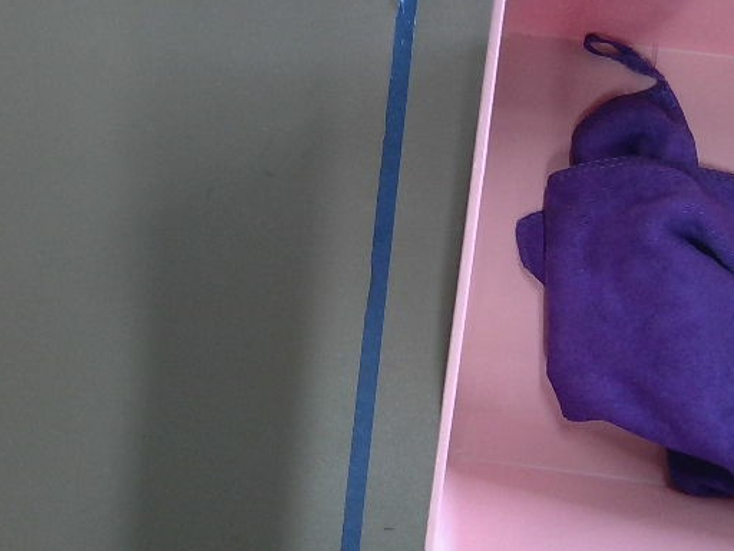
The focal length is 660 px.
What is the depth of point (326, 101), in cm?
34.9
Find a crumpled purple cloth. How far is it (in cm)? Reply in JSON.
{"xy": [685, 327], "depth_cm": 30.8}
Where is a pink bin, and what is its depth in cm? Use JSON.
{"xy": [478, 313], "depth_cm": 34.8}
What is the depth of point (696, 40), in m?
0.33
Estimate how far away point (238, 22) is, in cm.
34.9
